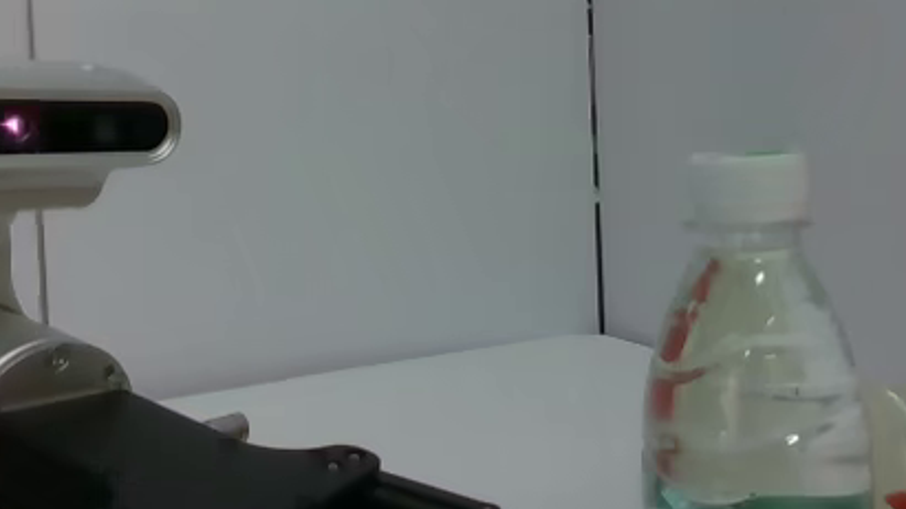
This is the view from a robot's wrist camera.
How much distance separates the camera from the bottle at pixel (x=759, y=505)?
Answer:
~32.9 cm
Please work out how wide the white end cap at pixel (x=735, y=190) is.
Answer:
~1.8 cm
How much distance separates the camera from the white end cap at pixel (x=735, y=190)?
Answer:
~34.1 cm
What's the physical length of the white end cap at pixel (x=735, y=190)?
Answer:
~3.0 cm
